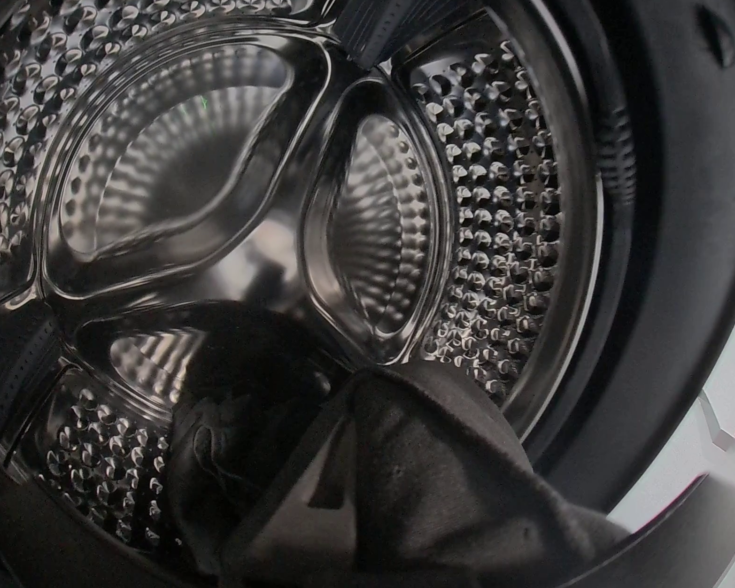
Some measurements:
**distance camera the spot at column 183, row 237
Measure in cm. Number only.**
18.2

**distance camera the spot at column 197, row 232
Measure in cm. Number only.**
18.6

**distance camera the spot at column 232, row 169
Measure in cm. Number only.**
19.1

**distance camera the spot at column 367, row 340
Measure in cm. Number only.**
31.6

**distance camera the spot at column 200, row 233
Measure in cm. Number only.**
18.7

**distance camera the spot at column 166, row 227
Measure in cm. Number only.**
17.4

